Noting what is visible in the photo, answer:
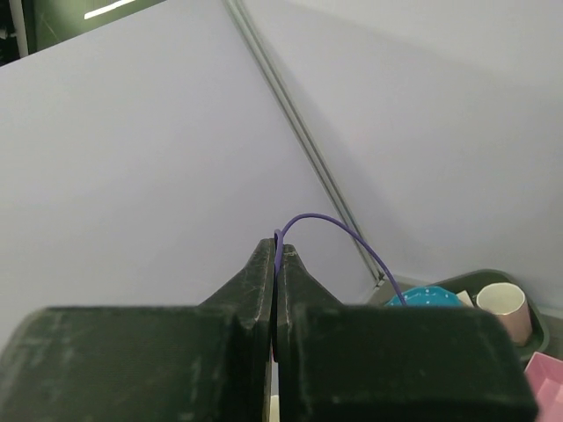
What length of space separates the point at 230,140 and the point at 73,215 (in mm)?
372

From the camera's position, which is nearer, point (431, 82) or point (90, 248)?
point (431, 82)

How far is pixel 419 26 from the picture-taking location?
0.580m

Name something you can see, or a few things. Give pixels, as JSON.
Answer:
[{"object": "purple cable", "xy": [345, 229]}]

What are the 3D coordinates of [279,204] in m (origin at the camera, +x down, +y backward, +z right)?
(-0.016, -0.911, -0.009)

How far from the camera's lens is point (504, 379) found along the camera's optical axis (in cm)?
3.0

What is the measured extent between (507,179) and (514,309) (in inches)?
10.01

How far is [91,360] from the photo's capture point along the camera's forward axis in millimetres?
31

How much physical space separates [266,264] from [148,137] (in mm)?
698

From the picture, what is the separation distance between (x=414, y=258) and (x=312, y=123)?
0.464 meters

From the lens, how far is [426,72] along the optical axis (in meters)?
0.619

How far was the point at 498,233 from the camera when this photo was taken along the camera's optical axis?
71.9 cm

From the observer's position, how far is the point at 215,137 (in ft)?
2.658

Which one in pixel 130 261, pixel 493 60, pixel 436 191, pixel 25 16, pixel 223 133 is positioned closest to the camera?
pixel 493 60

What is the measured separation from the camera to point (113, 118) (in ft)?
2.266

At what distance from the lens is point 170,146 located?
2.473 ft

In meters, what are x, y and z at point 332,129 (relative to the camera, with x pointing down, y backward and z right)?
(-0.204, -0.871, 0.124)

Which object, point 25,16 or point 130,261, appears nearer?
point 130,261
